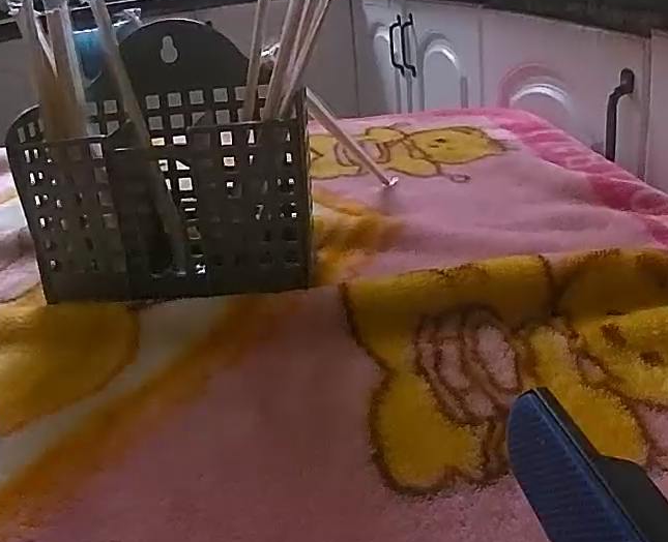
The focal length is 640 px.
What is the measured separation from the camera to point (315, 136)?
0.700m

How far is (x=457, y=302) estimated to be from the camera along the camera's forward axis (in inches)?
13.47

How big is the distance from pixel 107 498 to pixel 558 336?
228 mm

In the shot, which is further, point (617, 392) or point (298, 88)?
point (298, 88)

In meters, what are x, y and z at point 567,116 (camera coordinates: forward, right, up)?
(0.680, 0.270, 0.171)

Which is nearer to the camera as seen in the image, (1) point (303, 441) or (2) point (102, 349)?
(1) point (303, 441)

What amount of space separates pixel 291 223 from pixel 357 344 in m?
0.081

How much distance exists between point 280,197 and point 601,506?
287mm

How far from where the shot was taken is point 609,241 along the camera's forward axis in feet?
1.330

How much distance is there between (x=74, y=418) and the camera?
27.6 centimetres

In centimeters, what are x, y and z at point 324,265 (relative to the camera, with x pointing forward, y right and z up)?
(40.6, -0.6, 0.4)

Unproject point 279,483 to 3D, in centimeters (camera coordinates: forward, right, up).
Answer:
(23.9, -2.0, -8.4)

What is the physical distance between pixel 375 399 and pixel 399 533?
8.0 centimetres

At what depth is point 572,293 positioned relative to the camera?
1.117ft

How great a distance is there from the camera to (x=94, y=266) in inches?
14.63

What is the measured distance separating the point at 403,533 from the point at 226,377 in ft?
0.421

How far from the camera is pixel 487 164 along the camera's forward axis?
56.0 centimetres

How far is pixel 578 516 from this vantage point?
8.9cm

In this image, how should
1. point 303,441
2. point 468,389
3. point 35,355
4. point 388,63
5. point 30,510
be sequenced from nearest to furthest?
point 30,510 < point 303,441 < point 468,389 < point 35,355 < point 388,63

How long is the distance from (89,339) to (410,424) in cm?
18.2

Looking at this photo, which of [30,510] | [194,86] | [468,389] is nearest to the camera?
[30,510]

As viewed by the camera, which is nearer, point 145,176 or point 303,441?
point 303,441

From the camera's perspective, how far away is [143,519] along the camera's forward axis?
8.70 inches
